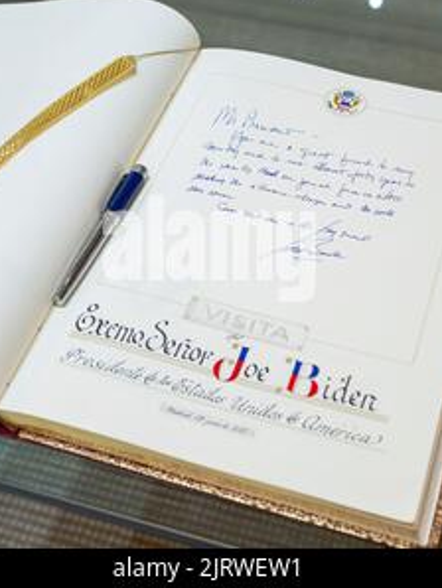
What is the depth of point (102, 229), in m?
0.524
